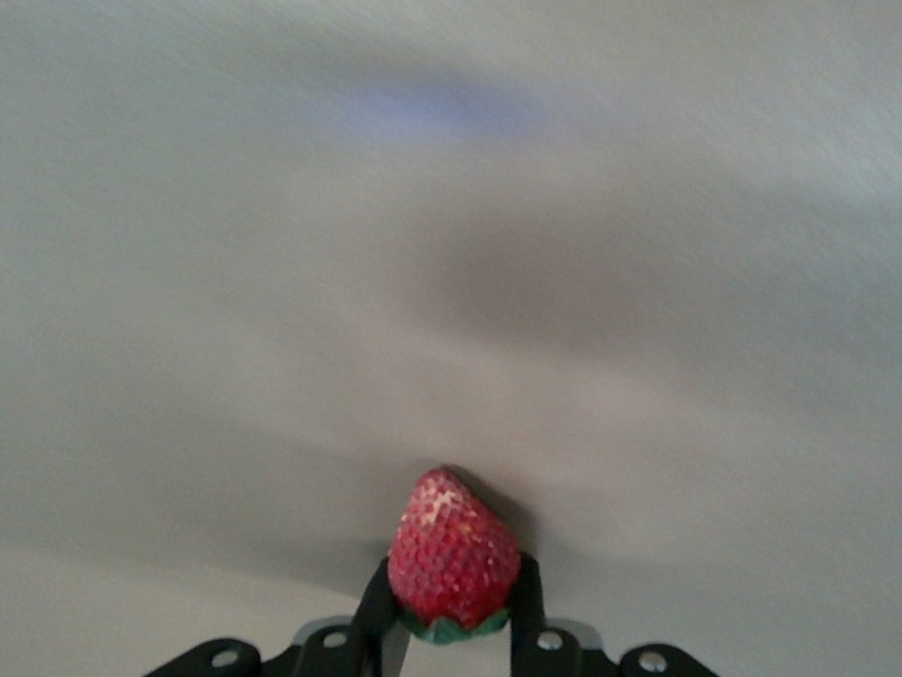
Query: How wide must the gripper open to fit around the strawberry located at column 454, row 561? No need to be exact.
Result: Best guess: 0.03 m.
